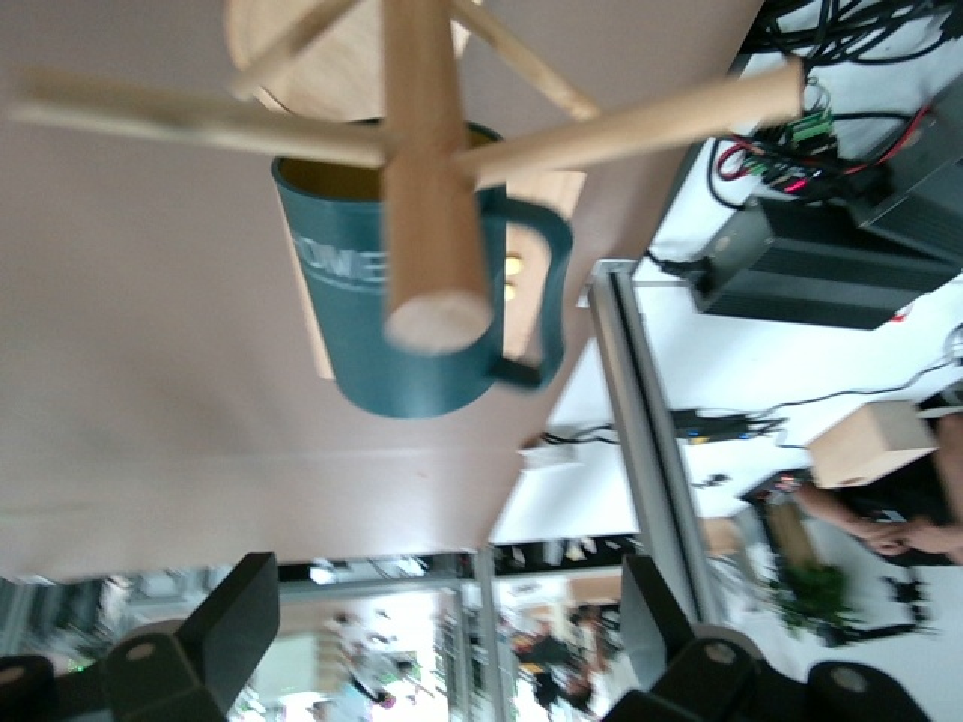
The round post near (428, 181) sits 0.11 metres from the gripper's fingertips.
